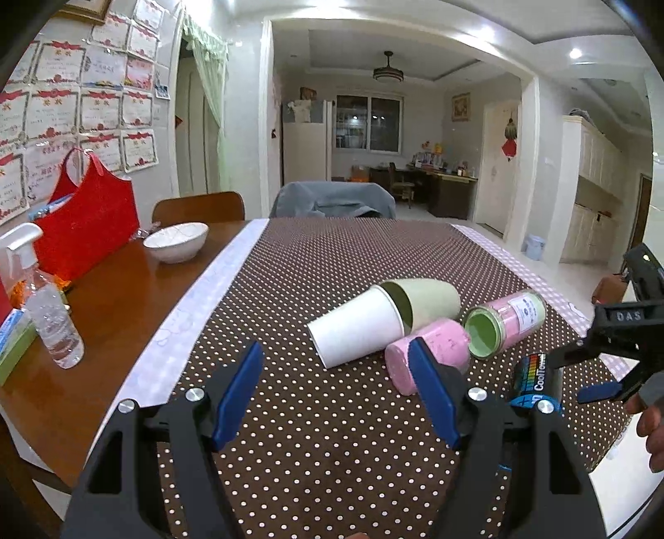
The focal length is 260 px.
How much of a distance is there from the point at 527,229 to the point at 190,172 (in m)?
3.835

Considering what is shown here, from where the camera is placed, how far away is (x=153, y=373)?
0.752 feet

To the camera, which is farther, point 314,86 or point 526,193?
point 314,86

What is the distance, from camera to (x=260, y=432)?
190 mm

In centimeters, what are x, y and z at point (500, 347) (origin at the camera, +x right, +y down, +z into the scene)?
(19.3, 8.0, 24.4)

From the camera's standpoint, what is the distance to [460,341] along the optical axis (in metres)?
0.213

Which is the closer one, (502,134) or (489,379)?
(489,379)

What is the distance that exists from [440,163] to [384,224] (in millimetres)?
4671

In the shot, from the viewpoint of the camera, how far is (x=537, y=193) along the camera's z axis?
89.03 inches

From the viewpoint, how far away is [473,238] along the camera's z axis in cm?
69.0

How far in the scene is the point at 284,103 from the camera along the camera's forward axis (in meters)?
3.115

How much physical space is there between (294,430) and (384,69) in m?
4.125

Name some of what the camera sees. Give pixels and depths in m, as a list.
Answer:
- dotted brown tablecloth [332,270]: 0.477 m

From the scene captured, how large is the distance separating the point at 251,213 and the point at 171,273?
2048 mm

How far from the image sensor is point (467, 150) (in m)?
3.591

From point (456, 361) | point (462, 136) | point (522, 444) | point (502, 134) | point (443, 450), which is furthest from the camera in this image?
point (462, 136)

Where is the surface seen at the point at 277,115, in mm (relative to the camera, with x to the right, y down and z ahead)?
(-751, -2137, 2787)

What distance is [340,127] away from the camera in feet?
14.311
